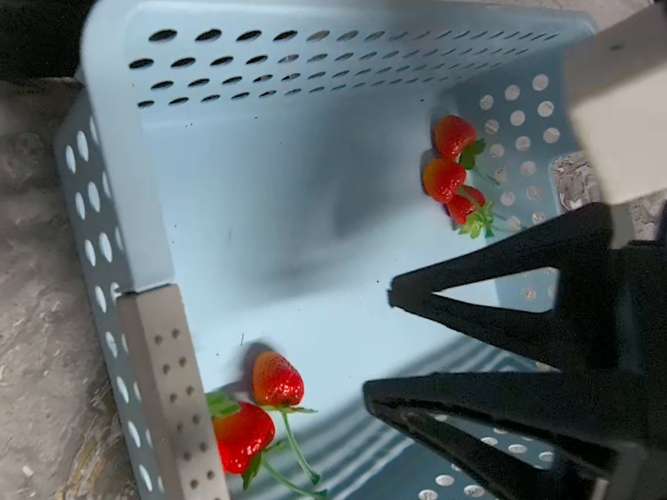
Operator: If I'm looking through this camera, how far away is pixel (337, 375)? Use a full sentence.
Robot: In camera coordinates, pixel (337, 375) has a depth of 256 mm.
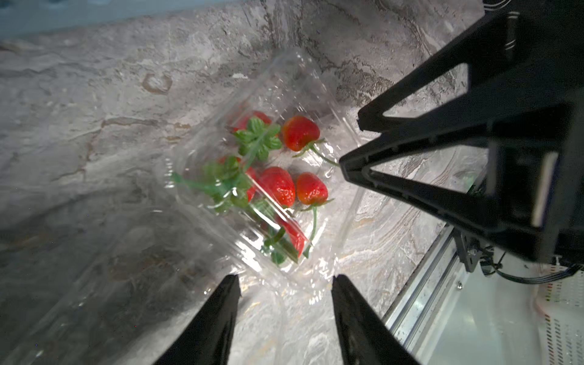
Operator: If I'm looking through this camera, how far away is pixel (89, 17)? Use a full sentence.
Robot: In camera coordinates, pixel (89, 17) has a depth of 98 mm.
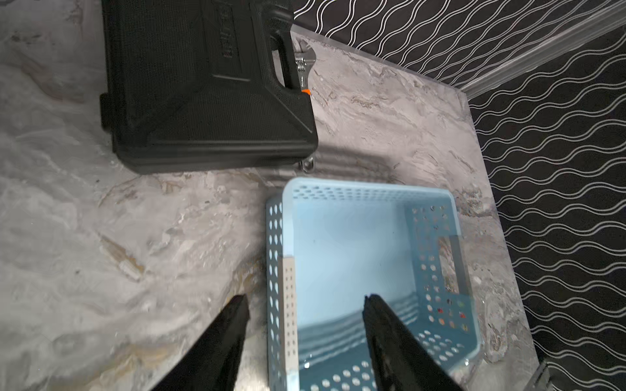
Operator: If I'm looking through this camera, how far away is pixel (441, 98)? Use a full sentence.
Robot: In camera coordinates, pixel (441, 98) has a depth of 600 mm.
